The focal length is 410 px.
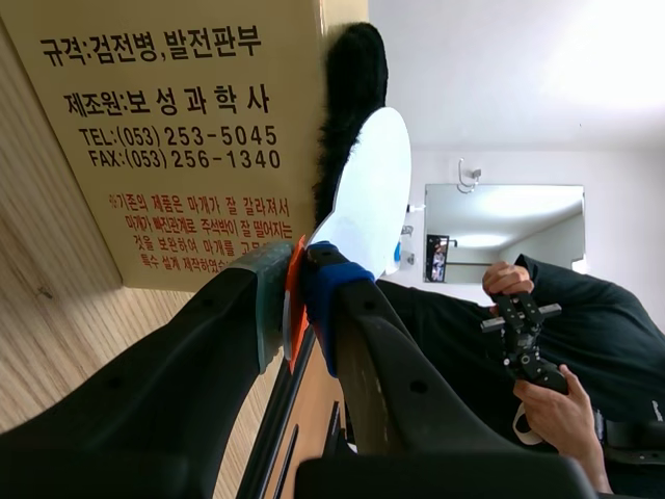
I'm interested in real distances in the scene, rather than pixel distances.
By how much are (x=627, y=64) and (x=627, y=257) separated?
1229 mm

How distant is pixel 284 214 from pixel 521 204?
269.6cm

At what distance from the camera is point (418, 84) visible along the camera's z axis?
1851mm

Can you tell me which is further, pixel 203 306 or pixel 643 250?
pixel 643 250

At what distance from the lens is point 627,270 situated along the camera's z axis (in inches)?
91.77

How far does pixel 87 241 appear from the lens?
170 millimetres

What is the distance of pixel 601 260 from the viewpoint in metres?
2.369

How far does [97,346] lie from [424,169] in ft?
8.655

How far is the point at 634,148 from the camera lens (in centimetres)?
225.4

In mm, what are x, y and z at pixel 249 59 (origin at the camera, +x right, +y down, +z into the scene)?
(-25, -53, 114)

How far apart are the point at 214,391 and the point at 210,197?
0.264 feet

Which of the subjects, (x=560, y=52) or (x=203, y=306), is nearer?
(x=203, y=306)

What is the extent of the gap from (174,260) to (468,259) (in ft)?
8.837

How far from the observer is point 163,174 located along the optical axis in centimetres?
14.2

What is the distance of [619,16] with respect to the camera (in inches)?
51.43

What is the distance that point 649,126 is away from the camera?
6.550ft

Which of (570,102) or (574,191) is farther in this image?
(574,191)

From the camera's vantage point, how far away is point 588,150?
2359 mm

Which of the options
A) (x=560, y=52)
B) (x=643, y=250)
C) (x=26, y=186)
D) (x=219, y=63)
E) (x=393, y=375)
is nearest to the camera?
(x=393, y=375)

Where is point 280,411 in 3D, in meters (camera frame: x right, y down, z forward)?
(-0.061, 0.171, 0.421)

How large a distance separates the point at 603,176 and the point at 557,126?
1.763 feet

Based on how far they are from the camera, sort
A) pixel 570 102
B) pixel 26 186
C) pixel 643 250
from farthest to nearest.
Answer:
pixel 643 250, pixel 570 102, pixel 26 186

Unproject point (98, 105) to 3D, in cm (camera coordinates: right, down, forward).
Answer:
(-7.9, -4.6, 13.1)
